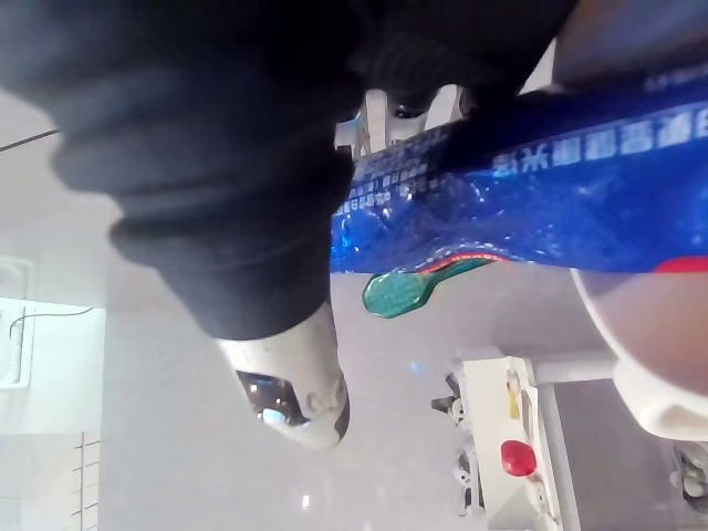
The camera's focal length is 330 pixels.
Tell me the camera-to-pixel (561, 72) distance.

6.9 cm

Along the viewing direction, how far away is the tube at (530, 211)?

7.7 cm

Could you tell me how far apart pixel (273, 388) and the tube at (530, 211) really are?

7.4 cm

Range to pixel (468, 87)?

8.2 cm

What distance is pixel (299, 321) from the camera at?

7.9 cm

